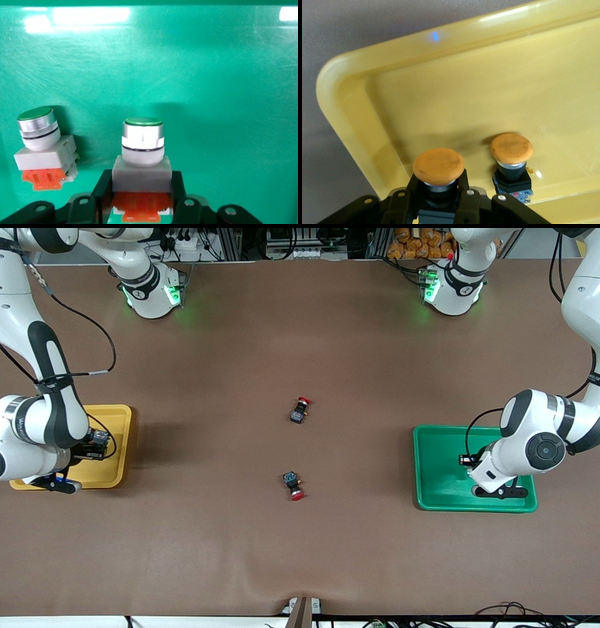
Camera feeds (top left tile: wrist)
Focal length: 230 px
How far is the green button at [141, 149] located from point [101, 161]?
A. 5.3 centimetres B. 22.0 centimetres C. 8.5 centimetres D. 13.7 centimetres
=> C. 8.5 centimetres
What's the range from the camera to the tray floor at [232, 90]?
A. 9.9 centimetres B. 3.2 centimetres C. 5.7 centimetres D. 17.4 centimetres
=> D. 17.4 centimetres
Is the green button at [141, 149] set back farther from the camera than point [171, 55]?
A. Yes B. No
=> B. No
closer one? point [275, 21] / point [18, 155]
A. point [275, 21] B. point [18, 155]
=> A. point [275, 21]
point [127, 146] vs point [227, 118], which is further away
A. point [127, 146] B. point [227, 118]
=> B. point [227, 118]
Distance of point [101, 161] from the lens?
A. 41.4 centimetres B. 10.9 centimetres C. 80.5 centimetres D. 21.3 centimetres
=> D. 21.3 centimetres
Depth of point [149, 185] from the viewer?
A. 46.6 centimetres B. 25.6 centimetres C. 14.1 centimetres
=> C. 14.1 centimetres
